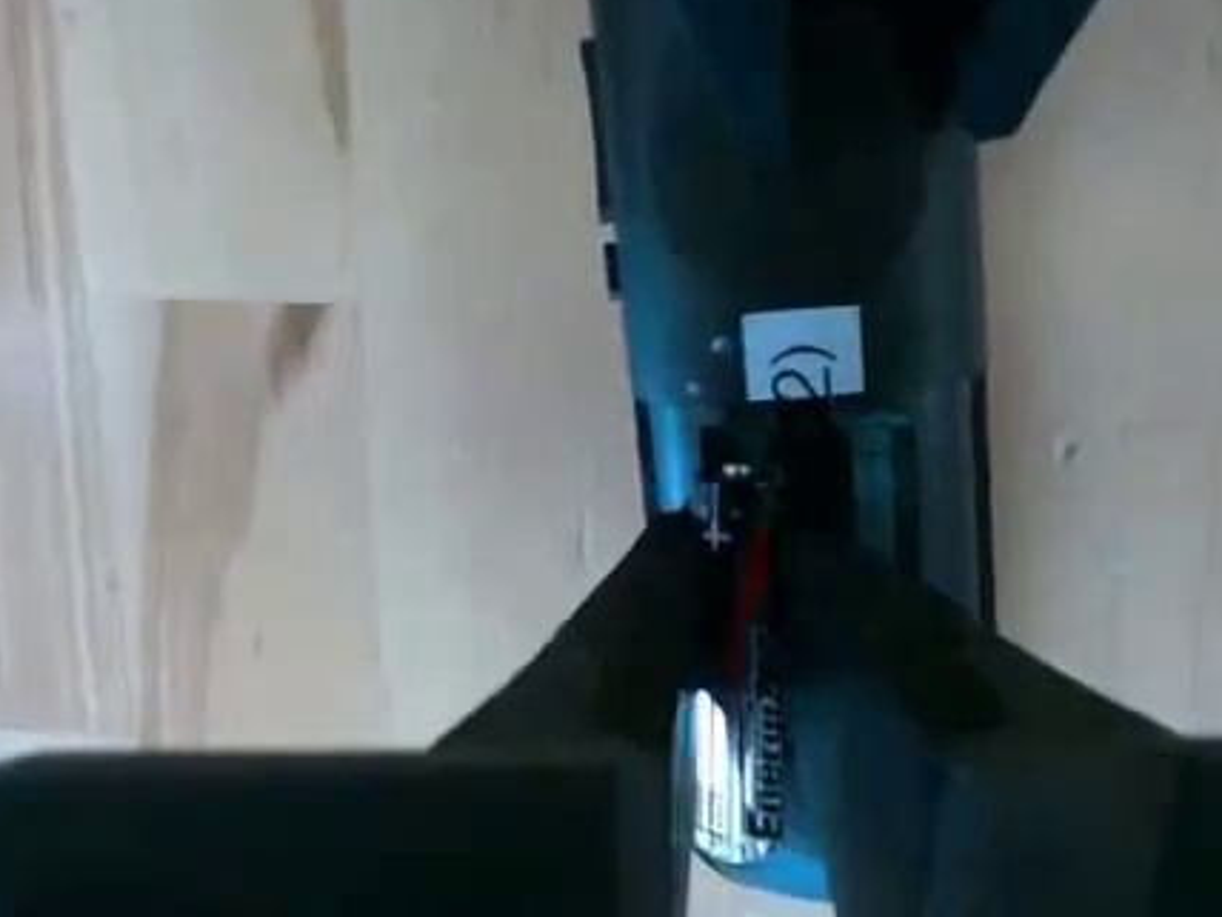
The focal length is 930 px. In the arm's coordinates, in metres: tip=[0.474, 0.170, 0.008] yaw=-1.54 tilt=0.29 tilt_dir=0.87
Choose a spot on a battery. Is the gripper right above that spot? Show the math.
Battery: at (738, 729)
Where the gripper would land: (738, 564)
Gap right in the picture: about 0.003 m
Gap up in the picture: about -0.011 m
Picture right, in the arm's axes = (cos(yaw), sin(yaw)) = (cos(-1.54), sin(-1.54)) = (0.031, -1.000)
Picture up, in the arm's axes = (-sin(yaw), cos(yaw)) = (1.000, 0.031)
Move = gap right * picture right + gap up * picture up = 0.003 * (0.031, -1.000) + (-0.011) * (1.000, 0.031) = (-0.011, -0.003) m
Goal = tip + move = (0.474, 0.170) + (-0.011, -0.003) = (0.463, 0.167) m
Length of the move = sqrt((-0.011)^2 + (-0.003)^2) = 0.011 m
Lined up (within 0.02 m)? 0.011 < 0.02, so yes
